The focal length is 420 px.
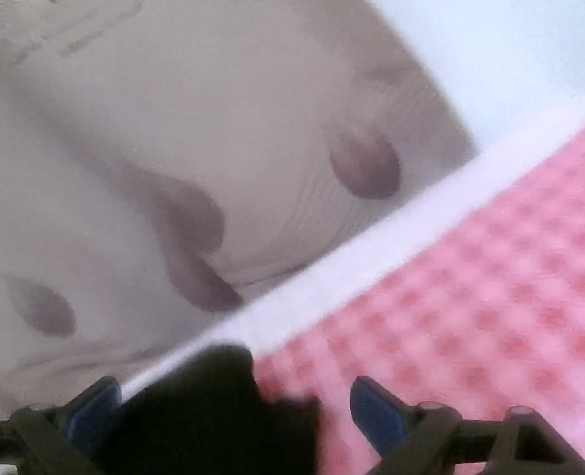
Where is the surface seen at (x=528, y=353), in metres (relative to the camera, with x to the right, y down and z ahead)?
(0.106, 0.047, 0.158)

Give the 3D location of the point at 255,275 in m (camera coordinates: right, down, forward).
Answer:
(-0.029, 0.030, 0.329)

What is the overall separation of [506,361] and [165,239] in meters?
0.263

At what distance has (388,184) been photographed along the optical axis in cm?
34.1

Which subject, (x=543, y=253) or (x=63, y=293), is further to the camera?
(x=63, y=293)

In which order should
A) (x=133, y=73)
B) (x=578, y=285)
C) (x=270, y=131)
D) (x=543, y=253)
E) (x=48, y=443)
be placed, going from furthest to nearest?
(x=270, y=131) > (x=133, y=73) > (x=543, y=253) > (x=578, y=285) > (x=48, y=443)

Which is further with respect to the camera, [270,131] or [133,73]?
[270,131]

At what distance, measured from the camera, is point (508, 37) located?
318 millimetres

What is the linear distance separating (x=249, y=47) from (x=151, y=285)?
0.691ft

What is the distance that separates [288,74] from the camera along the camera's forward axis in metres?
0.290

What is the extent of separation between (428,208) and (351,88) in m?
0.107

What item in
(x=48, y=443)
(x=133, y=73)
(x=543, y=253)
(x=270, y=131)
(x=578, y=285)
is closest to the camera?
(x=48, y=443)

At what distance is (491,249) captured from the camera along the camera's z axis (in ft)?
0.741

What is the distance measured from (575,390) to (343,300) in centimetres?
16.0

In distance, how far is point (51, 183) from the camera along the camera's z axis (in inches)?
11.53

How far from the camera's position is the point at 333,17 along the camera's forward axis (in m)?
0.281

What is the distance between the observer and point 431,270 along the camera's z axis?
242mm

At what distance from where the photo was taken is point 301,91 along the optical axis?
0.297 meters

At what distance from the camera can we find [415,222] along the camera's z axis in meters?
0.296

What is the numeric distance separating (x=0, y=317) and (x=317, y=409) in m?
0.321

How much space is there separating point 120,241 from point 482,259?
0.885ft

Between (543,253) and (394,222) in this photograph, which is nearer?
(543,253)

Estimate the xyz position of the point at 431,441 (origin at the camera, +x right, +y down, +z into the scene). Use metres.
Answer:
(0.029, 0.039, 0.072)
